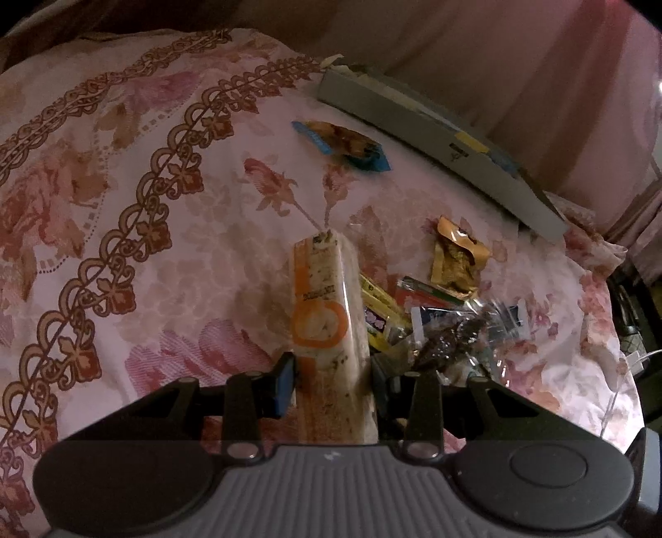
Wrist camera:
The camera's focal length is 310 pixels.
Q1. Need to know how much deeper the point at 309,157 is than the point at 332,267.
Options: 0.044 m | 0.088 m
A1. 0.088 m

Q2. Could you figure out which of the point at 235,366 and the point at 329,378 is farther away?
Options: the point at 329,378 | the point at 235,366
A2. the point at 235,366

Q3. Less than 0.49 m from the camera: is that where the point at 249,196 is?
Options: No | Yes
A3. Yes

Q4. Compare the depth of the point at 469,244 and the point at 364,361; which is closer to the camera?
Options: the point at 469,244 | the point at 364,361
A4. the point at 364,361

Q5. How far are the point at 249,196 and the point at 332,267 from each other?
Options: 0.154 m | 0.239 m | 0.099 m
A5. 0.099 m

